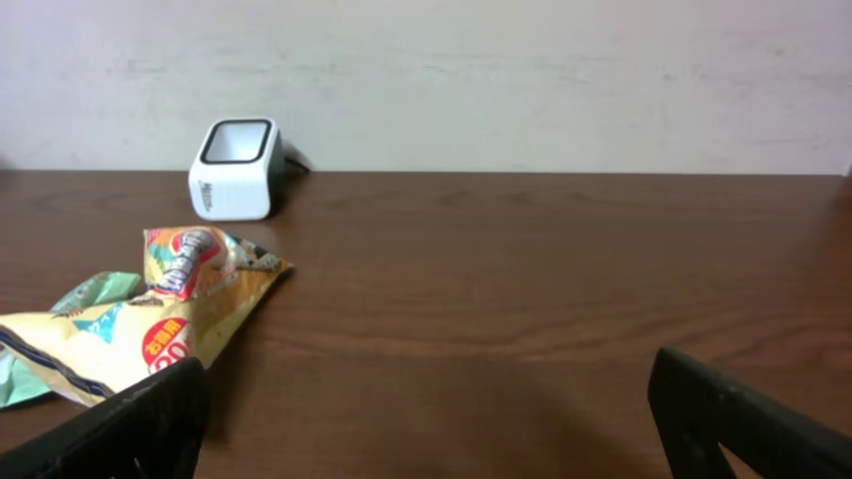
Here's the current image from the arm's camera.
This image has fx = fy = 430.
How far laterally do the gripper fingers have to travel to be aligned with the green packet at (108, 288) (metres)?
left: 0.253 meters
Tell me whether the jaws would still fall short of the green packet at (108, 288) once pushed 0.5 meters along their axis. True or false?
false
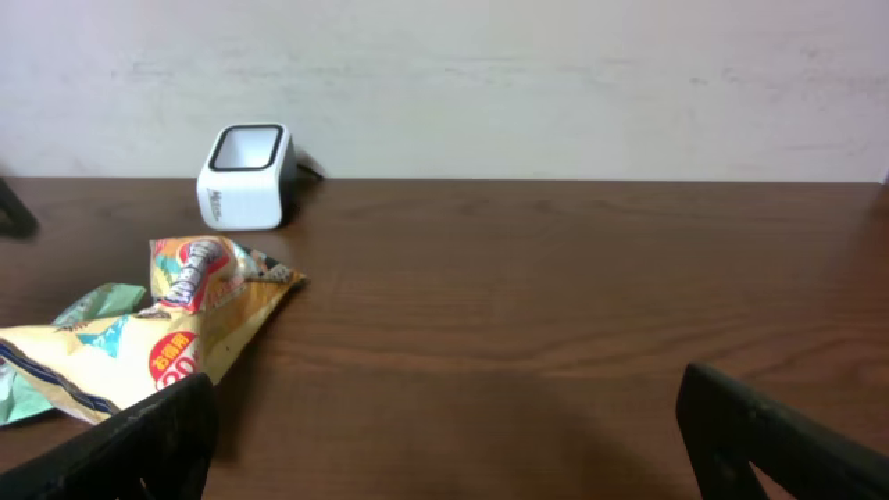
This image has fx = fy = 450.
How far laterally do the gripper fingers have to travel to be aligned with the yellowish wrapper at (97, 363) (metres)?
left: 0.175 meters
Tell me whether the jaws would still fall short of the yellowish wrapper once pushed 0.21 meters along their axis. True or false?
false
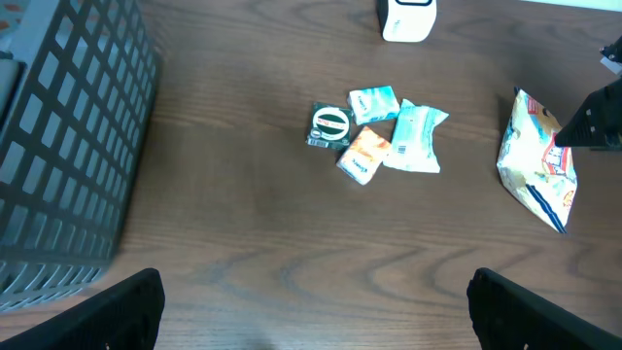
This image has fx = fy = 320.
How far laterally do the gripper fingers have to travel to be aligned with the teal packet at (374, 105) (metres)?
right: 0.095 meters
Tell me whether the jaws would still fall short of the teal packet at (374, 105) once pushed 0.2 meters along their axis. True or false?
true
